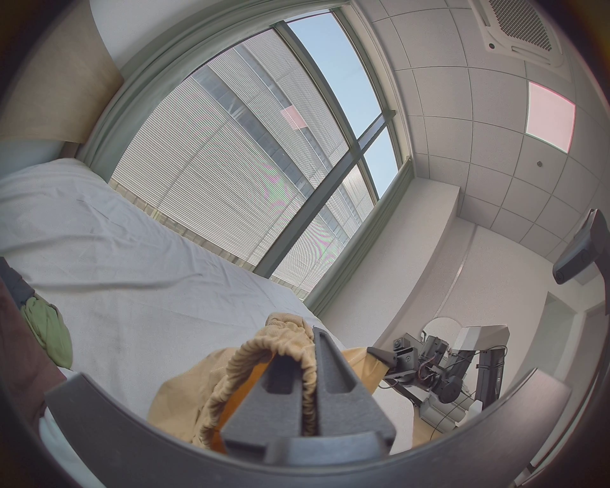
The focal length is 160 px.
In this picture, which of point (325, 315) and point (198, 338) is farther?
point (325, 315)

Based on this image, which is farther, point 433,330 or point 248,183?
point 433,330

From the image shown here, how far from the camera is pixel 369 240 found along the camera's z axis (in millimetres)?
2131

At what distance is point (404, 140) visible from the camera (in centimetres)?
191.9

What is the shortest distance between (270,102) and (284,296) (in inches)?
60.79

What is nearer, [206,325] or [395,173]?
[206,325]

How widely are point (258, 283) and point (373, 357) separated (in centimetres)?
101.6

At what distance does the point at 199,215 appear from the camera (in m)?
1.03

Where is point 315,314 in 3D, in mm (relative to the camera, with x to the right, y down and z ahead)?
(133, 884, 1999)

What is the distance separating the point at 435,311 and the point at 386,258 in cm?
119.8

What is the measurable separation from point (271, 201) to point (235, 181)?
34.9cm

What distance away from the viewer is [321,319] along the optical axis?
2.09 meters

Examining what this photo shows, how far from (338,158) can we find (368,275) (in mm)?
1486

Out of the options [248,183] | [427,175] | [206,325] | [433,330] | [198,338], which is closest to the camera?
[198,338]

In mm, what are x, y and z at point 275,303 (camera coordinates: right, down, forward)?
(-193, 385, 1030)

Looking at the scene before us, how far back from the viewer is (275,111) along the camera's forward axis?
1.05 metres

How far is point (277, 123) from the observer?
1.10 meters

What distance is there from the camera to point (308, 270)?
73.09 inches

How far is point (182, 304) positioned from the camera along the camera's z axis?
42.8 centimetres

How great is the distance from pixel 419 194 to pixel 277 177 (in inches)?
86.13

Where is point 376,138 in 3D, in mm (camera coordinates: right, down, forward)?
(838, -1245, 1636)

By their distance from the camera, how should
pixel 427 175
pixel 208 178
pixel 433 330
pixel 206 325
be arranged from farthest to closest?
pixel 427 175
pixel 433 330
pixel 208 178
pixel 206 325

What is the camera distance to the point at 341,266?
76.93 inches
